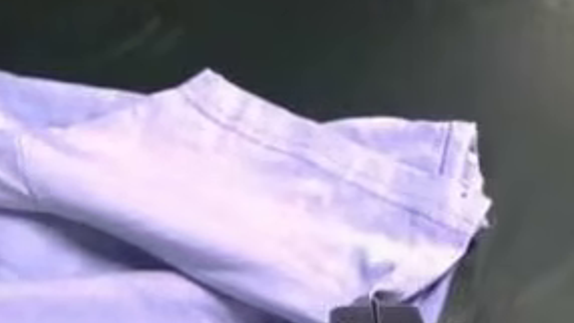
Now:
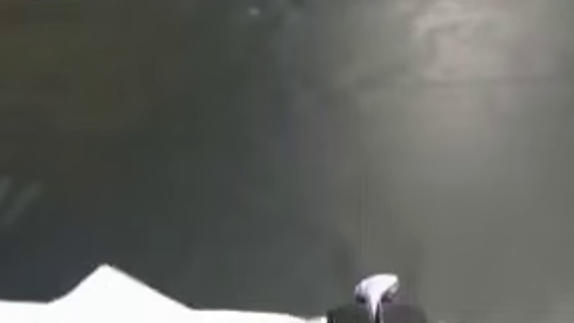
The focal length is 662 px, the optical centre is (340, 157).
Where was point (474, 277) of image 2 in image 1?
[527, 201]
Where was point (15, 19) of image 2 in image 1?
out of view
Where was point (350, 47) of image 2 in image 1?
out of view
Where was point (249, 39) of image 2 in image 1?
out of view
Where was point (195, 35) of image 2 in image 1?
out of view
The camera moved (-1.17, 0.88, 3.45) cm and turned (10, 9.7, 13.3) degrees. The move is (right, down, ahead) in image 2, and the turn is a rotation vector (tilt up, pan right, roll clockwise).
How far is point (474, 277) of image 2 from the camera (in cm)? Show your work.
Same point in image 1: (527, 201)
Lens distortion: small
Without the rotation = (527, 201) rotated by (-10, -9.7, -13.3) degrees = (432, 284)
Shift in x = 432 - 474 = -42 px
Pixels from centre = 432 - 340 = 92 px
Depth = (focal length * move right - pixels from centre * move ahead) / shift = (662 * (-1.17) - 92 * 3.45) / (-42) = (-774.54 - 317.4) / (-42) = -1091.94 / (-42) = 26.0 cm
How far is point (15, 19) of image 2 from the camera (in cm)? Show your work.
Same point in image 1: out of view, so can't triangulate
Estimated depth ≈ 49.3 cm
